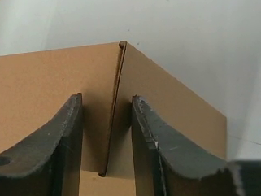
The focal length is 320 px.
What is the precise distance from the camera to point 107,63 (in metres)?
0.145

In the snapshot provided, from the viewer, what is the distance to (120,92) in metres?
0.141

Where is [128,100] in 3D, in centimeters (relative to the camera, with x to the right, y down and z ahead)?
(-0.1, 0.1, 14.7)

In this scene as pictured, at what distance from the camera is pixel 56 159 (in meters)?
0.081

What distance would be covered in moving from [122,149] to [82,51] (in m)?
0.052

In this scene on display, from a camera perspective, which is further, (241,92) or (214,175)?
(241,92)

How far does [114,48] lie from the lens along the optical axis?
145 millimetres

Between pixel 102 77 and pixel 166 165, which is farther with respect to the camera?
pixel 102 77

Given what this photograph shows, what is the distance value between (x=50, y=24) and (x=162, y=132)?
14.59 inches

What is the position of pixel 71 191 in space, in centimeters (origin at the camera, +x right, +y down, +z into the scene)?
(-1.8, 2.9, 10.0)

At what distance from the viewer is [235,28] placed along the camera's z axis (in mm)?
302

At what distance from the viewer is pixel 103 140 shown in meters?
0.133

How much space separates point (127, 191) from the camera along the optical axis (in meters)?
0.331

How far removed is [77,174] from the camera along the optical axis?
11.4cm

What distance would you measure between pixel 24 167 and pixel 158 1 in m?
0.310

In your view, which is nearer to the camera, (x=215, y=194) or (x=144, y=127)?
(x=215, y=194)

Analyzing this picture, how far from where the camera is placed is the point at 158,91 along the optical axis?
0.567 ft

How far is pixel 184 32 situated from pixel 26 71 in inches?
7.84

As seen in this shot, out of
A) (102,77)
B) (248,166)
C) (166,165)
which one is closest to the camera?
(248,166)

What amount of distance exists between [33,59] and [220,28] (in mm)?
201

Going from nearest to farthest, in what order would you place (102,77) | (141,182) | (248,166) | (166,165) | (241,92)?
(248,166)
(166,165)
(141,182)
(102,77)
(241,92)

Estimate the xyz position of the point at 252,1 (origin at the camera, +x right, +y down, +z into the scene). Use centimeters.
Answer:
(11.4, -9.1, 29.7)

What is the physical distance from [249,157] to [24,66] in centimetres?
20.2
